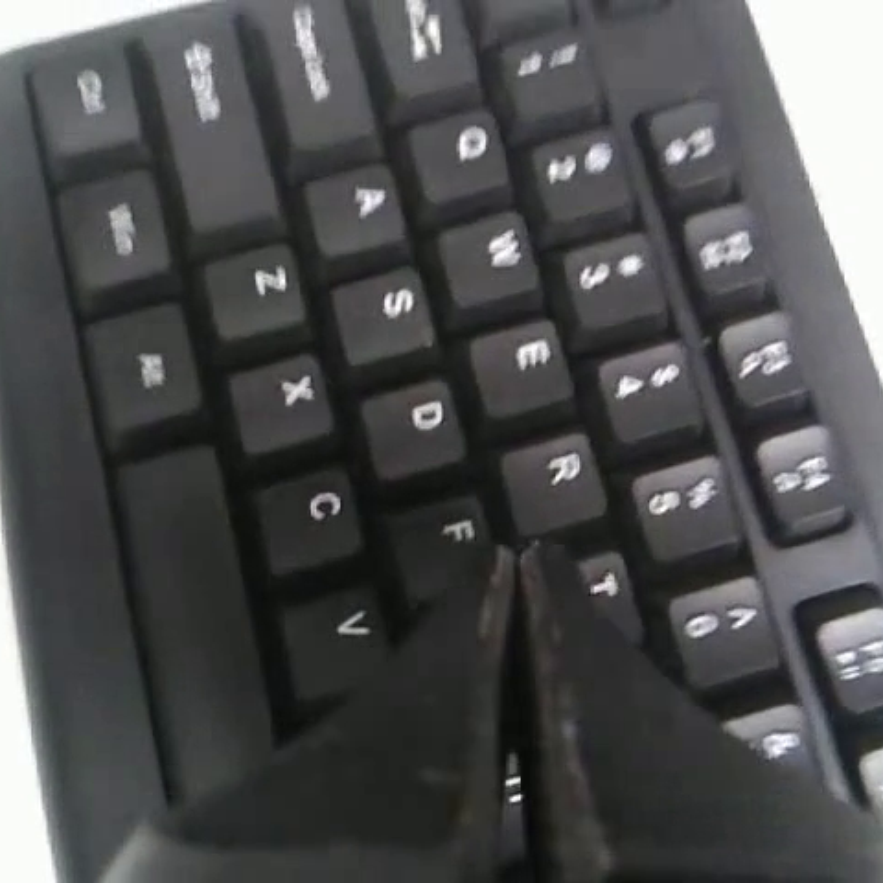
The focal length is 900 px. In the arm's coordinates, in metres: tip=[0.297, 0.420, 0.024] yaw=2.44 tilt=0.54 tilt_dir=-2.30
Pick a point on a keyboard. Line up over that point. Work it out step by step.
Keyboard: at (368, 289)
Spot straight below the gripper: (510, 646)
Gap right in the image ≈ -0.024 m
Gap up in the image ≈ 0.056 m
Image right, in the arm's axes = (cos(yaw), sin(yaw)) = (cos(2.44), sin(2.44)) = (-0.764, 0.645)
Image up, in the arm's axes = (-sin(yaw), cos(yaw)) = (-0.645, -0.764)
Move = gap right × image right + gap up × image up = -0.024 × (-0.764, 0.645) + 0.056 × (-0.645, -0.764) = (-0.018, -0.058) m
Goal = tip + move = (0.297, 0.420) + (-0.018, -0.058) = (0.279, 0.362) m
Distance to move = √((-0.018)² + (-0.058)²) = 0.061 m
Lined up to begin with (within 0.02 m)? 0.061 ≥ 0.02, so no
